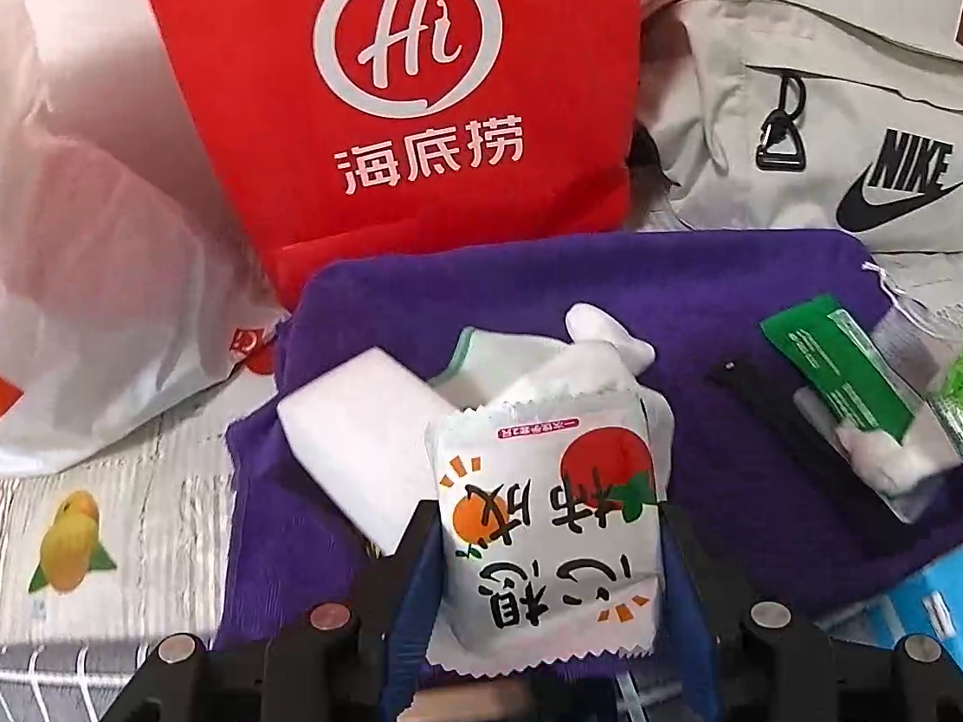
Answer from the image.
Estimate the white snack packet's real width, not how big it looks in the image. (Unit: cm) Digits only. -> 4.4
How far apart, point to point, are the white snack packet @ [549, 486] and the white plastic bag @ [112, 319], in cm? Digits only. -> 23.2
For the beige Nike bag @ [780, 111] and the red paper bag @ [395, 2], which is farther from the camera? -> beige Nike bag
Need the farther of the white plastic bag @ [112, 319] and the white snack packet from the camera. -> white plastic bag
